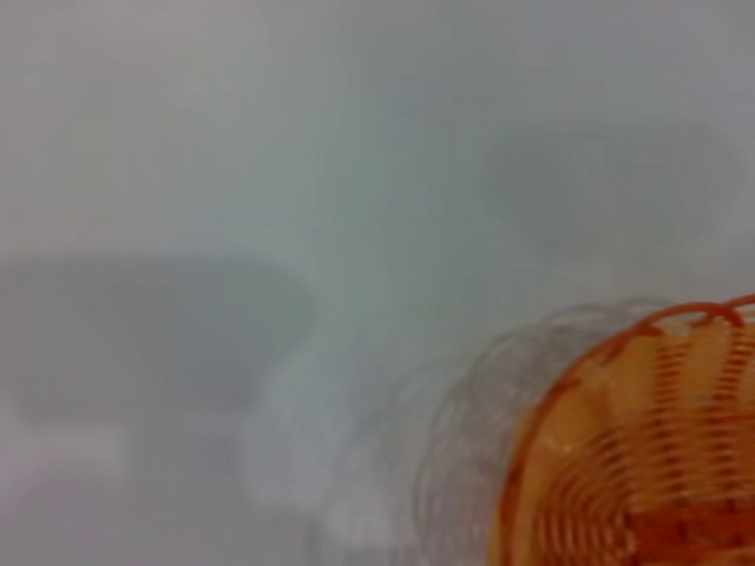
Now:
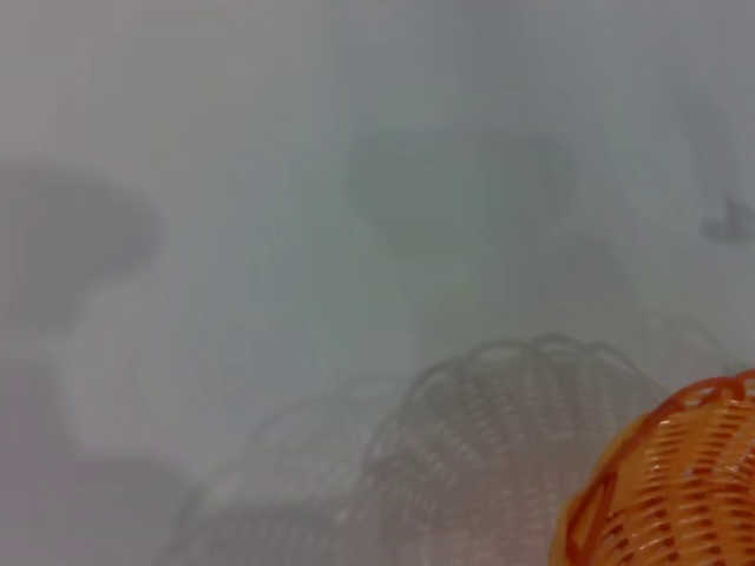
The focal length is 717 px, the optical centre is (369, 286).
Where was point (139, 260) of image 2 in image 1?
[500, 159]
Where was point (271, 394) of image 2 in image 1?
[618, 253]
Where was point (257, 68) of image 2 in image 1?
out of view
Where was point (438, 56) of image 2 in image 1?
out of view
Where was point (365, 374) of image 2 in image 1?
[689, 234]
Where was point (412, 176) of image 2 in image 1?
[693, 66]
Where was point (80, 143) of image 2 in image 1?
[442, 78]
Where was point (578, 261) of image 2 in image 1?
out of view
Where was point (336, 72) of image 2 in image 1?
out of view
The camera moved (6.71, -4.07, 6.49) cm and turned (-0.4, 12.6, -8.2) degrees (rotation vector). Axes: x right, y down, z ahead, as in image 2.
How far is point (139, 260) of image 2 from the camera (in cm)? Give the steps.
Same point in image 1: (500, 159)
Lens distortion: small
Without the rotation = (500, 159) rotated by (0.4, -12.6, 8.2) degrees = (358, 165)
Disparity in x = 358 − 139 = 219 px
Pixels from centre = 358 − 369 = -11 px
Depth = (focal length × move right − pixels from centre × move ahead) / disparity = (717 × 6.71 − (-11) × 6.49) / 219 = (4811.07 − (-71.39)) / 219 = 4882.46 / 219 = 22.3 cm
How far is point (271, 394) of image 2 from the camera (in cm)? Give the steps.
Same point in image 1: (618, 253)
Lens distortion: small
Without the rotation = (618, 253) rotated by (0.4, -12.6, 8.2) degrees = (454, 273)
Disparity in x = 454 − 271 = 183 px
Pixels from centre = 454 − 369 = 85 px
Depth = (focal length × move right − pixels from centre × move ahead) / disparity = (717 × 6.71 − 85 × 6.49) / 183 = (4811.07 − 551.65) / 183 = 4259.42 / 183 = 23.3 cm
